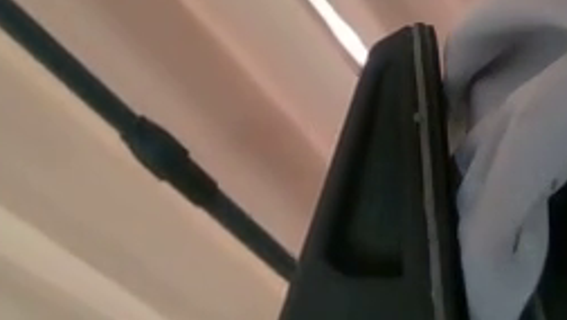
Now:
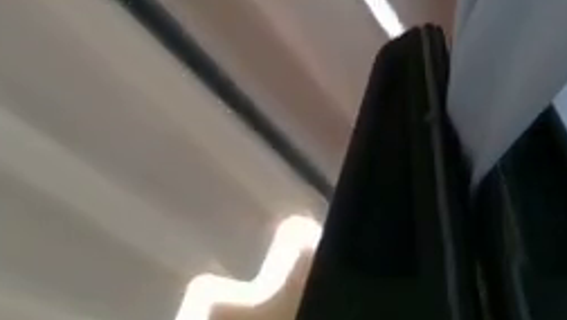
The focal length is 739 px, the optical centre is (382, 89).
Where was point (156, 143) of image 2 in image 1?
[241, 303]
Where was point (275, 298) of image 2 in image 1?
out of view
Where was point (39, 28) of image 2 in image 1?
[141, 204]
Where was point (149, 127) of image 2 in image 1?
[236, 289]
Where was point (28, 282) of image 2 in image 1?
out of view
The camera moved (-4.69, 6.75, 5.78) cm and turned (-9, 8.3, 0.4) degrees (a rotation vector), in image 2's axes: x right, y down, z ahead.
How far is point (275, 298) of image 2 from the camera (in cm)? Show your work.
Same point in image 1: out of view, so can't triangulate
Depth by eye: about 122.2 cm
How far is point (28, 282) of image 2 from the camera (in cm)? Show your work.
Same point in image 1: out of view, so can't triangulate
Depth by eye: about 101.9 cm
